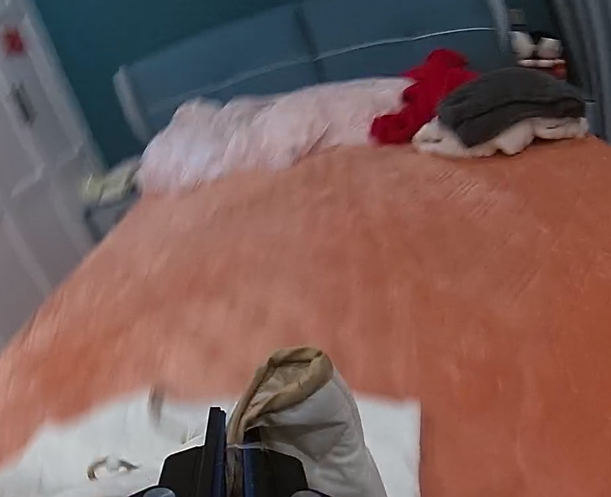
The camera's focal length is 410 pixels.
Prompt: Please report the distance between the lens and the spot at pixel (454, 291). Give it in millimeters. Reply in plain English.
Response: In camera coordinates, the spot at pixel (454, 291) has a depth of 588 mm.

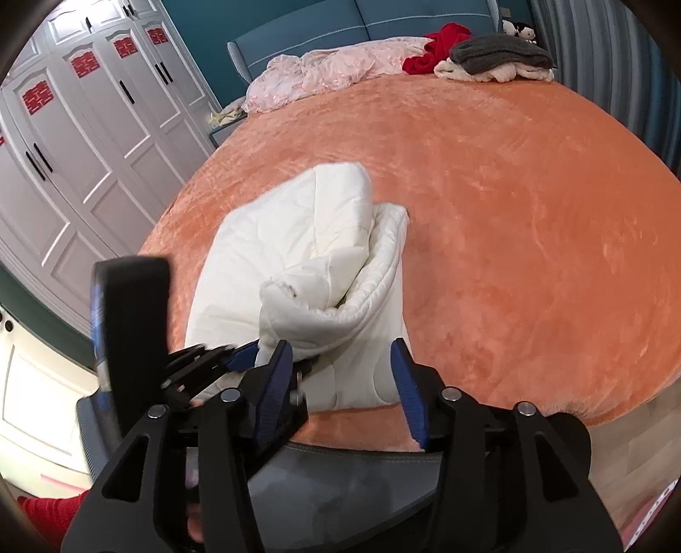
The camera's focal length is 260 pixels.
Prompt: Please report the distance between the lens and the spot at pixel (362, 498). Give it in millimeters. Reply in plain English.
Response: In camera coordinates, the spot at pixel (362, 498) has a depth of 189 mm.

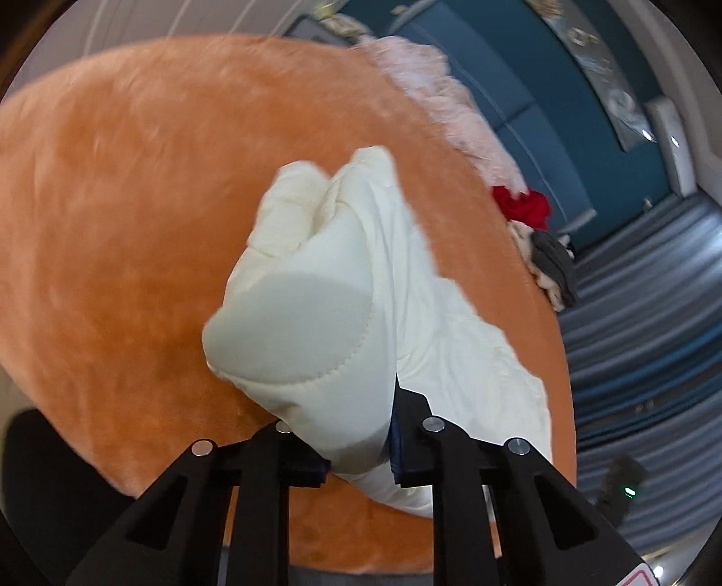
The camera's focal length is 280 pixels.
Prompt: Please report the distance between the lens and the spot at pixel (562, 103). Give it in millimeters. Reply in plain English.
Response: In camera coordinates, the spot at pixel (562, 103) has a depth of 1107 mm.

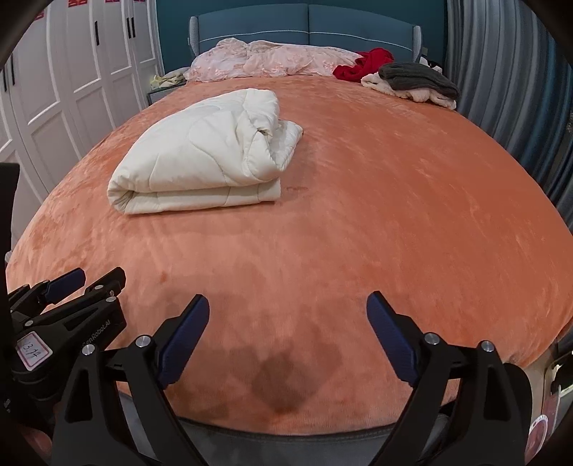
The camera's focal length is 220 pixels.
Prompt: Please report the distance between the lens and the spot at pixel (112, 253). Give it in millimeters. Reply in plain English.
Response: In camera coordinates, the spot at pixel (112, 253) has a depth of 224 mm.

